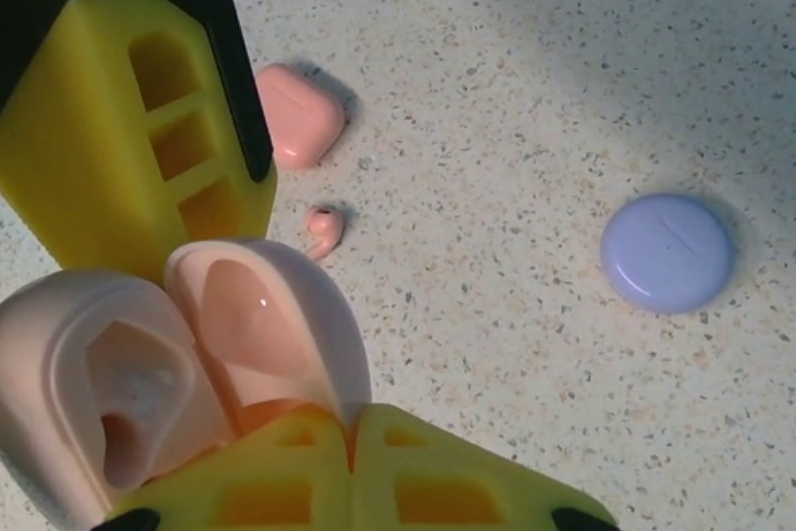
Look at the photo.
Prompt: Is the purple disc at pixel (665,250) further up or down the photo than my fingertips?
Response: Up

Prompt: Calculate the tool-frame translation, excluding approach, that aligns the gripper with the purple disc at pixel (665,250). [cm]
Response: 12.6 centimetres to the right and 5.5 centimetres down

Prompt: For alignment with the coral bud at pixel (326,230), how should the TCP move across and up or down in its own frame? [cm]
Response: 1.1 centimetres to the left and 7.7 centimetres down

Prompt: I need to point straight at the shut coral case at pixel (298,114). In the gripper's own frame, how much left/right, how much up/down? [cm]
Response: 2.6 centimetres to the left and 3.0 centimetres down

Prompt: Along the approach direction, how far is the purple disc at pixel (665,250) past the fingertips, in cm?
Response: About 14.9 centimetres

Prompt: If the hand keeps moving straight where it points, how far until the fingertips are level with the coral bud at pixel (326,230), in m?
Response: About 0.204 metres

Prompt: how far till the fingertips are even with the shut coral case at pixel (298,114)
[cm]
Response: About 24.2 centimetres

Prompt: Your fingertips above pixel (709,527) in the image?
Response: Yes

